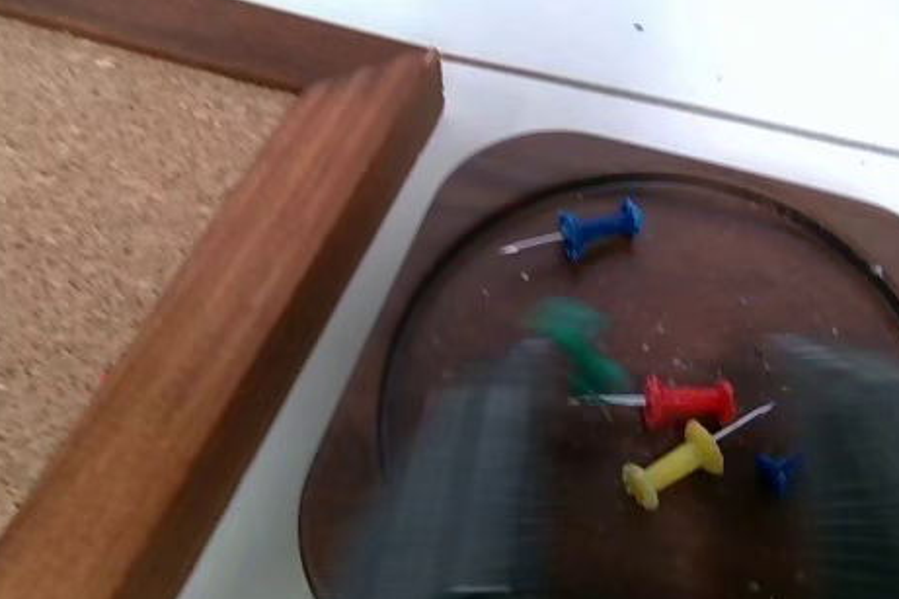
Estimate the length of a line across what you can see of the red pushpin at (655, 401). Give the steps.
Actual size ≈ 2.1 cm
Edges: (603, 401), (734, 401)
Apparent size = 734 − 603 = 131 px
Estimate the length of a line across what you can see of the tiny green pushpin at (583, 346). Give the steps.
Actual size ≈ 1.8 cm
Edges: (554, 300), (611, 390)
Apparent size = √((611 − 554)² + (390 − 300)²) = 107 px
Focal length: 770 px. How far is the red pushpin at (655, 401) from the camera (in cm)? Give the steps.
Depth = focal length × actual size / apparent size = 770 × 2.1 / 131 = 12.3 cm
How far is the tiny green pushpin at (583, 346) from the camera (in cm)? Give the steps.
Depth = focal length × actual size / apparent size = 770 × 1.8 / 107 = 13.0 cm
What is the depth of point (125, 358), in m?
0.113
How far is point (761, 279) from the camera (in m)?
0.135
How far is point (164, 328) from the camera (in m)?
0.116
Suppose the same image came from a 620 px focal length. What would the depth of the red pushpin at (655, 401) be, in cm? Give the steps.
Depth = focal length × actual size / apparent size = 620 × 2.1 / 131 = 9.9 cm
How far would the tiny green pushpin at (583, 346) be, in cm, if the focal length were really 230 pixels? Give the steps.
Depth = focal length × actual size / apparent size = 230 × 1.8 / 107 = 3.9 cm
